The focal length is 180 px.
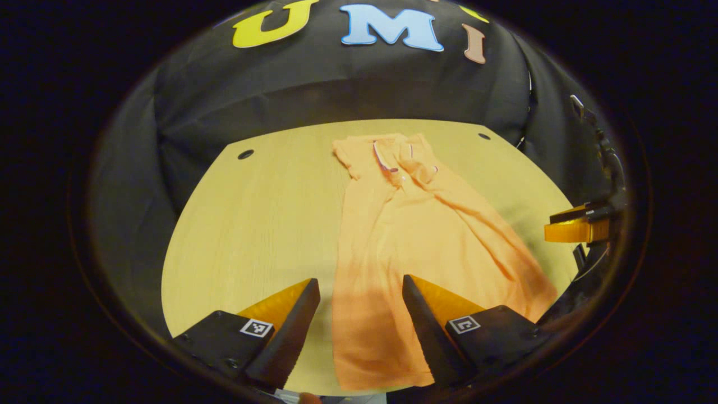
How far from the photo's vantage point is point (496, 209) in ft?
0.966

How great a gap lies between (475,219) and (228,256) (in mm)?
434

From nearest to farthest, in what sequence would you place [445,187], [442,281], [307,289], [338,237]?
1. [307,289]
2. [442,281]
3. [338,237]
4. [445,187]

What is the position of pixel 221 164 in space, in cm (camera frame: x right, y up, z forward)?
(-46.0, 15.6, 45.5)

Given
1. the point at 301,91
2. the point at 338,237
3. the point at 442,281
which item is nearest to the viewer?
the point at 442,281

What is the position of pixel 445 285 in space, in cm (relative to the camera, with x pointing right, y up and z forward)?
(11.6, -12.2, 19.8)

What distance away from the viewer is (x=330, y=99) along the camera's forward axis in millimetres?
547

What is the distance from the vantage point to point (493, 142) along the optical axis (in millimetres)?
530

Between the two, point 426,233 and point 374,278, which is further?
point 426,233

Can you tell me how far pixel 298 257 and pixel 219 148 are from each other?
0.753 meters

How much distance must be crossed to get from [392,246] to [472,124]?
81.4 cm

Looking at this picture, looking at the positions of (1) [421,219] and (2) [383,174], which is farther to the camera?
(2) [383,174]

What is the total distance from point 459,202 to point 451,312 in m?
0.271

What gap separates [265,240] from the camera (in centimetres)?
25.4

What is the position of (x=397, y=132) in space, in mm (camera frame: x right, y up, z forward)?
(128, 277, 543)

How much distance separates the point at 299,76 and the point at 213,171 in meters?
0.474

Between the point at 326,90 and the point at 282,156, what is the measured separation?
1.093ft

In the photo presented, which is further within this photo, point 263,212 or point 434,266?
point 263,212

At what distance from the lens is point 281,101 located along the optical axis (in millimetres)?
516

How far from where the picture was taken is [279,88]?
18.66 inches

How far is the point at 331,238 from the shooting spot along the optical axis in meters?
0.259

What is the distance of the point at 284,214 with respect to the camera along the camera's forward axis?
0.295 m

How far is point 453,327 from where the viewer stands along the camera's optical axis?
58 mm
